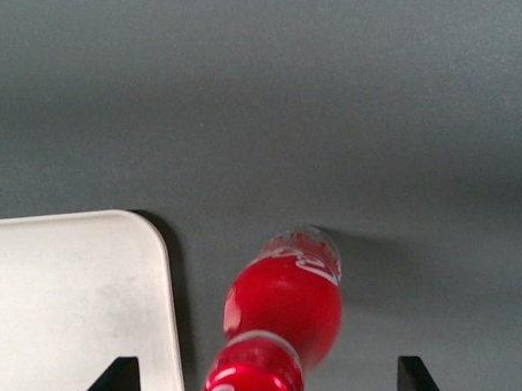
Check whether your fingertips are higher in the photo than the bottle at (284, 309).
no
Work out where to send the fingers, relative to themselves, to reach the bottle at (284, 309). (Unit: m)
0.01 m to the right / 0.02 m up / 0.00 m forward
